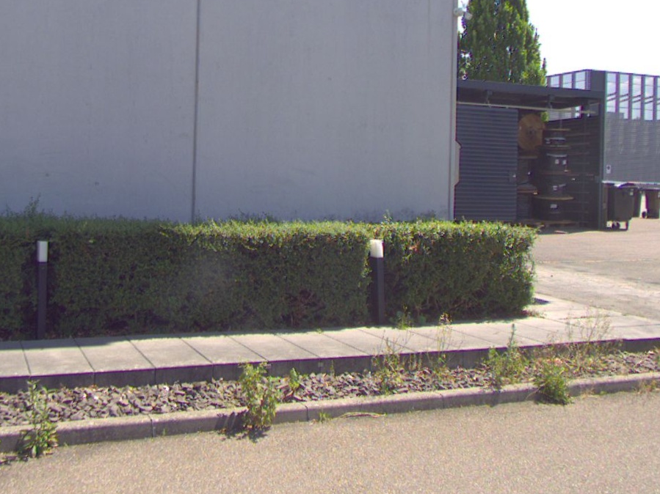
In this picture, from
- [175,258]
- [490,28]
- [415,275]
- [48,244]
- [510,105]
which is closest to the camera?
[48,244]

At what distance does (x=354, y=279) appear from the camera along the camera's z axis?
6.57 meters

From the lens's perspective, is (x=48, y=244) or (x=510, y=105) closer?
(x=48, y=244)

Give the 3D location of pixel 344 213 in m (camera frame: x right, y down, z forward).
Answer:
(0.13, -0.34, 7.89)

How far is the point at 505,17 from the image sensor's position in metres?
24.3

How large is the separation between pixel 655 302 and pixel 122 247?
5.80m

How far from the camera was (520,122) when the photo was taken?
62.9 feet

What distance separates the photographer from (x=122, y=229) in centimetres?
556

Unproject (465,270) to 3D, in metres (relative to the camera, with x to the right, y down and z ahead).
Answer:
(1.23, 0.20, 7.18)

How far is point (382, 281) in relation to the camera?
6.70 metres

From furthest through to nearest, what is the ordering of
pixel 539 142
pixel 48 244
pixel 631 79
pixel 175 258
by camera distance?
pixel 631 79 > pixel 539 142 > pixel 175 258 > pixel 48 244

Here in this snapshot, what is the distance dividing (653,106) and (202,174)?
59712 millimetres

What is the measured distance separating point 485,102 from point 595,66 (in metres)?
42.9

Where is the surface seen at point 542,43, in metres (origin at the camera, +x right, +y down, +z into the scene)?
(6.87, -6.51, 25.16)

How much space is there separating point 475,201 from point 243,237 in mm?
13345

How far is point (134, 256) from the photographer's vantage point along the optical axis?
5.61 m

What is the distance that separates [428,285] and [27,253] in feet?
11.7

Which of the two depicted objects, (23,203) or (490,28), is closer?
(23,203)

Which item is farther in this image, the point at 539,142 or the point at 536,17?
the point at 536,17

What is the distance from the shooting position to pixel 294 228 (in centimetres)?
632

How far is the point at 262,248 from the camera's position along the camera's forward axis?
621 cm

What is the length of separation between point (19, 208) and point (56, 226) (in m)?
1.16

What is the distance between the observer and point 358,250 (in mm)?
6568
